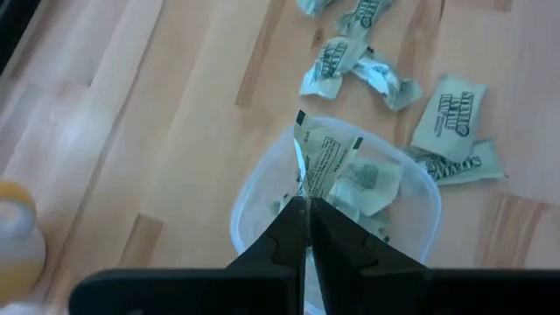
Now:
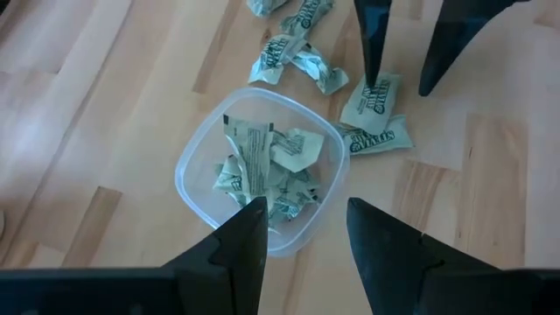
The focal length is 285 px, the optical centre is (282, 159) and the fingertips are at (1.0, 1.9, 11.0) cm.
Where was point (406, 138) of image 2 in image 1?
[495, 166]
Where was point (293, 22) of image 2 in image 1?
[351, 20]
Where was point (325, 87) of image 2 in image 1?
[395, 102]
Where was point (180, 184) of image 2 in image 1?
[235, 226]
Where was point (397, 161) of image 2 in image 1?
[484, 194]
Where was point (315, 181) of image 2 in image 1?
[383, 218]
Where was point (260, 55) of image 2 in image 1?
[314, 63]
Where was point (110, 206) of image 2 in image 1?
[151, 239]
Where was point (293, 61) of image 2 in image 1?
[353, 70]
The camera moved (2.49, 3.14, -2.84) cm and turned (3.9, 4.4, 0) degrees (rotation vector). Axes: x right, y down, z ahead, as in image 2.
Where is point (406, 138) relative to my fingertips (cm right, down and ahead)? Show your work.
Match in image 1: (495, 166)
Lens distortion: small
Corrected for the turn = (495, 166) rotated by (-3.9, -4.4, 0) degrees = (463, 185)
Shift in x = 463 − 406 = 57 px
Pixels from centre = 463 − 282 = 181 px
Depth = (focal length × move right − pixels from centre × move ahead) / shift = (285 × 2.49 − 181 × (-2.84)) / 57 = (709.65 − (-514.04)) / 57 = 1223.69 / 57 = 21.5 cm
Right of the camera = (x − centre x) × depth / focal length = (406 − 282) × 21.5 / 285 = 9.4 cm
Down from the camera = (y − centre y) × depth / focal length = (138 − 159) × 21.5 / 285 = -1.6 cm
Offset = (right, down, depth) − fingertips = (9.4, -1.6, 21.5) − (1.0, 1.9, 11.0) = (8.4, -3.5, 10.5) cm
Between the fingers? no
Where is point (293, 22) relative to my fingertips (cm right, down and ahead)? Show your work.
Match in image 1: (351, 20)
Lens distortion: small
Corrected for the turn = (351, 20) rotated by (-3.9, -4.4, 0) degrees = (327, 45)
Shift in x = 327 − 293 = 34 px
Pixels from centre = 327 − 282 = 45 px
Depth = (focal length × move right − pixels from centre × move ahead) / shift = (285 × 2.49 − 45 × (-2.84)) / 34 = (709.65 − (-127.8)) / 34 = 837.45 / 34 = 24.6 cm
Right of the camera ≈ 1.0 cm
Down from the camera ≈ -12.0 cm
Offset = (right, down, depth) − fingertips = (1.0, -12.0, 24.6) − (1.0, 1.9, 11.0) = (0.0, -13.9, 13.6) cm
Between the fingers? no
